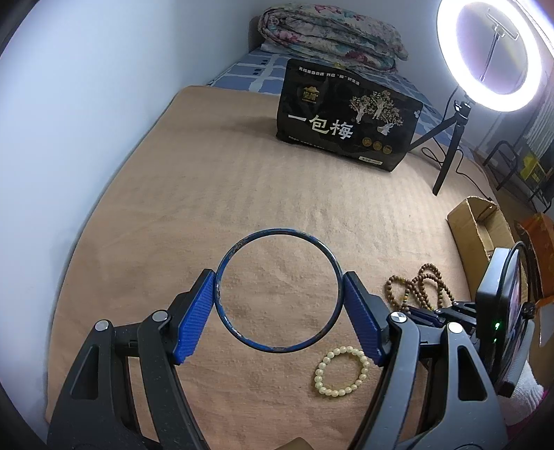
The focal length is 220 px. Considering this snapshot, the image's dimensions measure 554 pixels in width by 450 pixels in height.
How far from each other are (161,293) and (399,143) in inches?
16.27

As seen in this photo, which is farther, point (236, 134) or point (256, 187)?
point (236, 134)

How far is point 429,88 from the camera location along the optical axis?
1.118 m

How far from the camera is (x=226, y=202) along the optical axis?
274mm

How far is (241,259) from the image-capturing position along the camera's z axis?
0.774 feet

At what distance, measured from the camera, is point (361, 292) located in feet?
0.297

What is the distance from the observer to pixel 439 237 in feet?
0.954

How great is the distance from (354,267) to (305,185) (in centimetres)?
13.6

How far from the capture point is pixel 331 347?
0.642ft

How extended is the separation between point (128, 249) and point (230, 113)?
1.065 feet

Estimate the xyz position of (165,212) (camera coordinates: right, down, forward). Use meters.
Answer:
(-0.146, -0.016, 0.253)

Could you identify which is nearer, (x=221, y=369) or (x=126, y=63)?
(x=221, y=369)

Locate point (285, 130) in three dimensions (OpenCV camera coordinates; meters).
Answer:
(0.015, -0.163, 0.349)

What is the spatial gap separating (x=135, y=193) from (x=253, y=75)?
56.3 centimetres

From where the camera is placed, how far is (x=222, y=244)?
0.242 metres

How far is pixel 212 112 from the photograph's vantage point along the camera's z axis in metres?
0.388
